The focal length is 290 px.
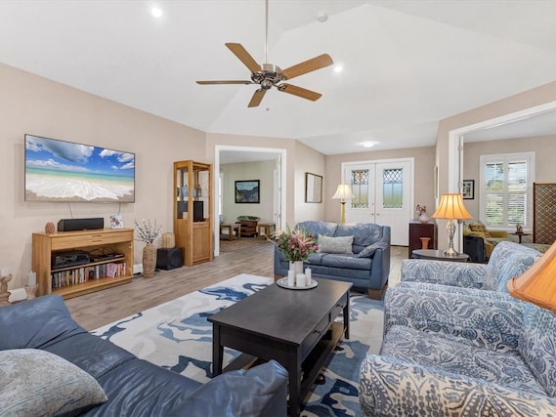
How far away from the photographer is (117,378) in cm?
125

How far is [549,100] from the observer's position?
3.42m

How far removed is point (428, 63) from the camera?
3.93 meters

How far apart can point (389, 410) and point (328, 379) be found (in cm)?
105

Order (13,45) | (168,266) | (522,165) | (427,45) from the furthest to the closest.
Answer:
1. (522,165)
2. (168,266)
3. (427,45)
4. (13,45)

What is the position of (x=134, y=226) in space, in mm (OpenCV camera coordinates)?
(-2324, 284, 4595)

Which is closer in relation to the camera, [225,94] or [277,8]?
[277,8]

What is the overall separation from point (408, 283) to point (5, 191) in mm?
4252

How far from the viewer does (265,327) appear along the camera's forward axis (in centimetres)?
169

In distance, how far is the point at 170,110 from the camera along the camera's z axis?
16.1ft

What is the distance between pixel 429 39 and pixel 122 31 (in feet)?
11.8

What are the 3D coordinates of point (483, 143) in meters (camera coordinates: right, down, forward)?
(4.72, -1.51, 6.92)

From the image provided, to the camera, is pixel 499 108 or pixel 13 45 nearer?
pixel 13 45

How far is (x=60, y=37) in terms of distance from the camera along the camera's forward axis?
3.08m

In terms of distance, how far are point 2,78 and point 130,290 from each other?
284 cm

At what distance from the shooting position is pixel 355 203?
839 cm

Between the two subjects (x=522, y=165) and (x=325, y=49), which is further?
(x=522, y=165)

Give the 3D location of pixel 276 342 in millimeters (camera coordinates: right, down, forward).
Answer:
(-13, 747, 1622)

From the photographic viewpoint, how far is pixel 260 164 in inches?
365

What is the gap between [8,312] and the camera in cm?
145

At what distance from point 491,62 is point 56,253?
19.2ft

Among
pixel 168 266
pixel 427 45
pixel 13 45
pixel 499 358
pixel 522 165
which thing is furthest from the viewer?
pixel 522 165

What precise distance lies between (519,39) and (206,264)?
515 centimetres
